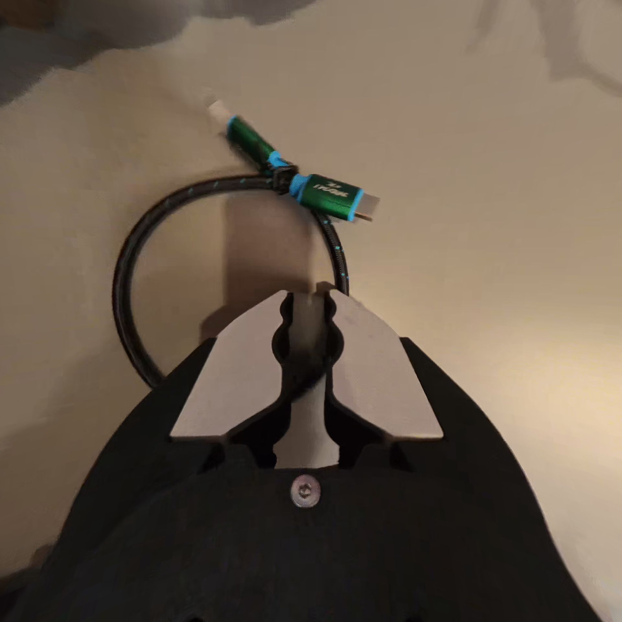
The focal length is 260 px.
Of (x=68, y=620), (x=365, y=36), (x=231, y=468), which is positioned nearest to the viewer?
(x=68, y=620)

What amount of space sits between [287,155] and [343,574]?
162 mm

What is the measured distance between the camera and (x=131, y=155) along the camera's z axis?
0.466 ft

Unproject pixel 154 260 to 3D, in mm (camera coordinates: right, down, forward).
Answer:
(-88, -28, 147)

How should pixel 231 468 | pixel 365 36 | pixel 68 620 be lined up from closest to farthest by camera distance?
pixel 68 620 < pixel 231 468 < pixel 365 36

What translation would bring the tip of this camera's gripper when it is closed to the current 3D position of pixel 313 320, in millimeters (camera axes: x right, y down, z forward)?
(2, 14, 6)

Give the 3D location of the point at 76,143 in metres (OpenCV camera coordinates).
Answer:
(-0.127, -0.091, 0.141)

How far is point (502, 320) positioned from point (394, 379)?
0.11 m

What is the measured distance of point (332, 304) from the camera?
11.9 cm

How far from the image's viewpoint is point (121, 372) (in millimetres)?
152

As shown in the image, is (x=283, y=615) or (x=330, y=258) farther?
(x=330, y=258)

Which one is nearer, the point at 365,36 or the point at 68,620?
the point at 68,620

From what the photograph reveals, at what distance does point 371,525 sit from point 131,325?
0.514ft

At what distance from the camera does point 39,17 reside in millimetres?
124

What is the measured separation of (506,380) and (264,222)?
0.17 metres

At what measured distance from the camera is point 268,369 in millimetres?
82

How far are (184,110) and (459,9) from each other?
0.497ft

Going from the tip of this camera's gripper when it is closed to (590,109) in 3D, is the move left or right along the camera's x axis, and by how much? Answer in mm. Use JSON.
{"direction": "right", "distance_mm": 149}

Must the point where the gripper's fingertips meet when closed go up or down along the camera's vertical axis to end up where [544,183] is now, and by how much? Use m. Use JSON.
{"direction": "up", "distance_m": 0.061}

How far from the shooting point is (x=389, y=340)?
0.09 meters

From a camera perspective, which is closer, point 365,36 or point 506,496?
point 506,496

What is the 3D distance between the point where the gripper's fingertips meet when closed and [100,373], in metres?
0.13

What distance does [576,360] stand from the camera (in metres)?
0.15

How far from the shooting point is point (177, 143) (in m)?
0.14

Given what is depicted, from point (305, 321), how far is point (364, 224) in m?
0.06

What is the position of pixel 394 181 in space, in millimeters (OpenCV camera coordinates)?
(45, -71, 143)

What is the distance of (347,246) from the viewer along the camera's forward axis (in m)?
0.15
